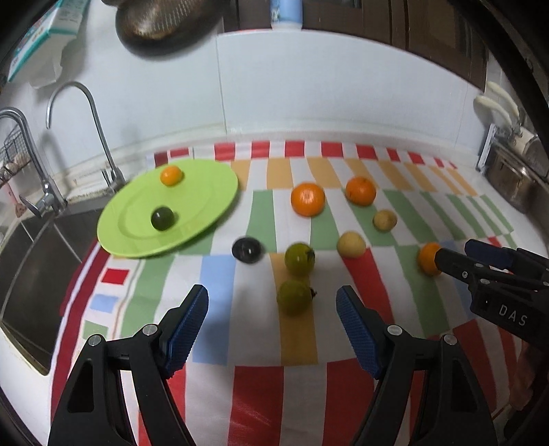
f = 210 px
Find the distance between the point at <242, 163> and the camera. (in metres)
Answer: 0.359
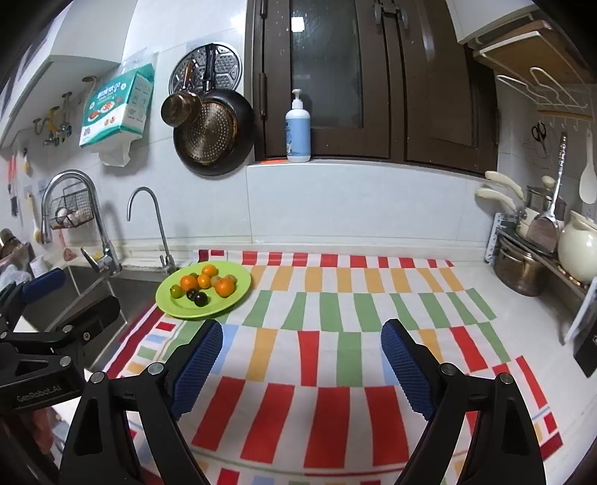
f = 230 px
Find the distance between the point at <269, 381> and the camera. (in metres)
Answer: 0.278
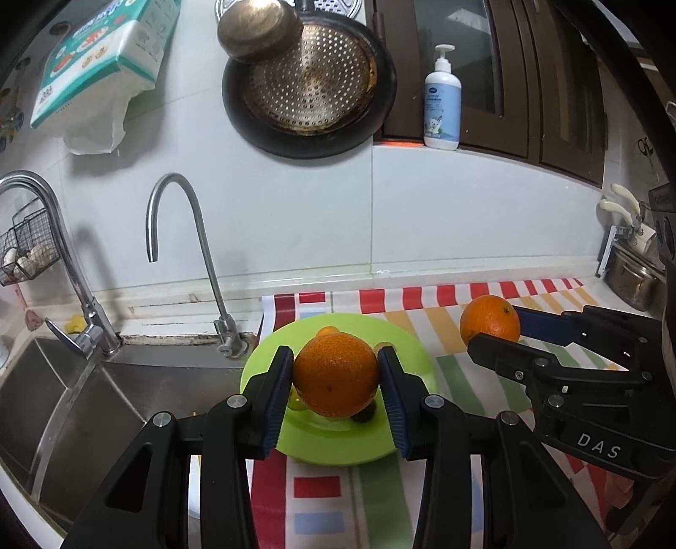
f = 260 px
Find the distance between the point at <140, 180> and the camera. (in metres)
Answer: 0.297
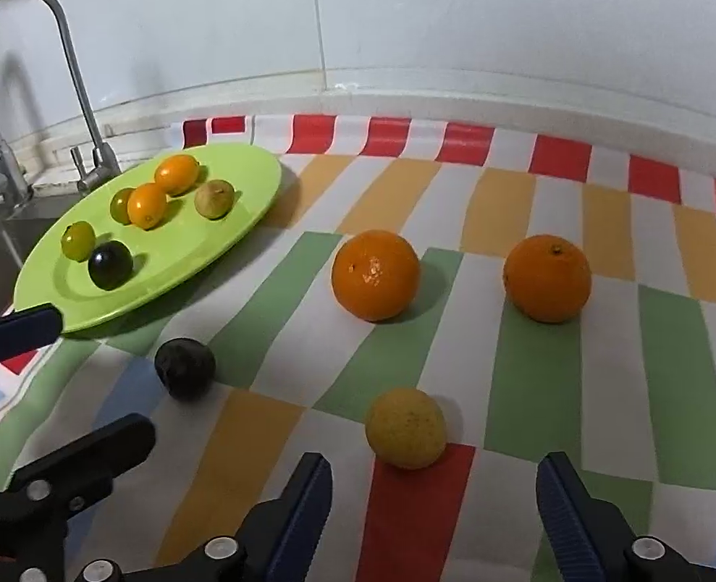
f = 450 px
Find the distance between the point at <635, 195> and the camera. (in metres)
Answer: 0.269
